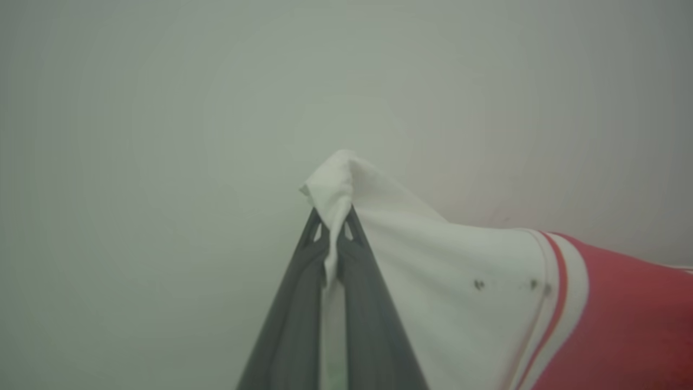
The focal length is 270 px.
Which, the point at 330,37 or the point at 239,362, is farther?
the point at 239,362

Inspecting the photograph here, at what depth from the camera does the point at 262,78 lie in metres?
0.183

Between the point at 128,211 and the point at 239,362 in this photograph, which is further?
the point at 239,362

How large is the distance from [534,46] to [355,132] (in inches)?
5.91

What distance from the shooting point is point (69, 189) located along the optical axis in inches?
7.79

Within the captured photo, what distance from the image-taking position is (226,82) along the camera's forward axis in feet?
0.599

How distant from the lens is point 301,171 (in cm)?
19.8

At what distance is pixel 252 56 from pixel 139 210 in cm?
14.6

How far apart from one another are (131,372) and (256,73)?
300 millimetres

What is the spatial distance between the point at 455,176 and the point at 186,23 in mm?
237

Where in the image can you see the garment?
[622, 319]

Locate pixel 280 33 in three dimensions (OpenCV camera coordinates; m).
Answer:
(-0.048, -0.116, 0.198)

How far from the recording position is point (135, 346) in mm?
234

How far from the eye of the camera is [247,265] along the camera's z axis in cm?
21.5

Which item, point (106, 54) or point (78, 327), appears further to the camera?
point (78, 327)

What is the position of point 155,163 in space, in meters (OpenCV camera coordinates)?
(-0.140, -0.018, 0.194)

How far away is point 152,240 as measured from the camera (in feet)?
0.686

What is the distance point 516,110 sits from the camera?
0.628ft
